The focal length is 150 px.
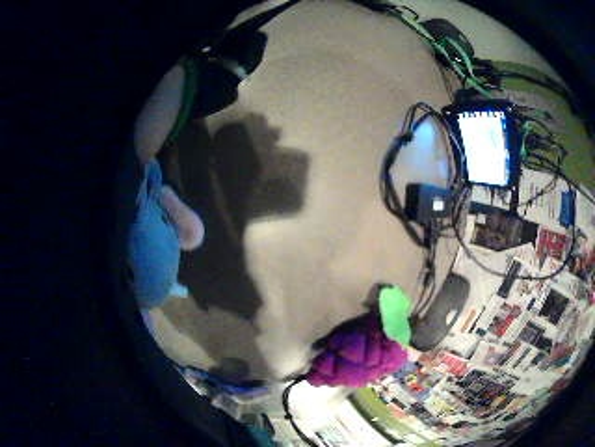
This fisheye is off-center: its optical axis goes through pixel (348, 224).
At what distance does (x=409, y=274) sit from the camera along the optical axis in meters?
0.194

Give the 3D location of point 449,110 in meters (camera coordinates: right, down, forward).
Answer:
(0.152, -0.173, 0.153)

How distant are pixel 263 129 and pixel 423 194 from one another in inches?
5.65

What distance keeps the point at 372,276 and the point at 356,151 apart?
116 millimetres

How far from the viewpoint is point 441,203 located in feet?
0.535

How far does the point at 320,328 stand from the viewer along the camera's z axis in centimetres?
12.4

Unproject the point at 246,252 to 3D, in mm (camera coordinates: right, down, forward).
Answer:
(-61, 16, 76)

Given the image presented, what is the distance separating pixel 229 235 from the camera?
68 millimetres

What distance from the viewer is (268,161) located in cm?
7.3

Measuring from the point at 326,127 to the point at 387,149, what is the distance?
0.060 meters

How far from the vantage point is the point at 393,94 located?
114mm

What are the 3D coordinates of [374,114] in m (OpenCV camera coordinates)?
(0.022, -0.095, 0.108)

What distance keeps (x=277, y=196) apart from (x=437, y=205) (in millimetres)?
165

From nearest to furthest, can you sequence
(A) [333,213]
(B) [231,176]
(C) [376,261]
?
(B) [231,176], (A) [333,213], (C) [376,261]

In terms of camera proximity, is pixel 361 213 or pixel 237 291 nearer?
pixel 237 291

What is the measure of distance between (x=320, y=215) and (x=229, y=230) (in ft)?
0.193

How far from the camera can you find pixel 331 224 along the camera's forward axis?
0.108 metres

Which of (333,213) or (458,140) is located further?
(458,140)

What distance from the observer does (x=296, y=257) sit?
0.319 feet

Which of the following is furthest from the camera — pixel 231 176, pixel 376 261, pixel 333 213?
pixel 376 261

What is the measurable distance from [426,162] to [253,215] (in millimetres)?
186

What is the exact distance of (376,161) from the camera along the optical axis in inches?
4.66

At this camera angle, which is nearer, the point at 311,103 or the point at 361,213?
the point at 311,103
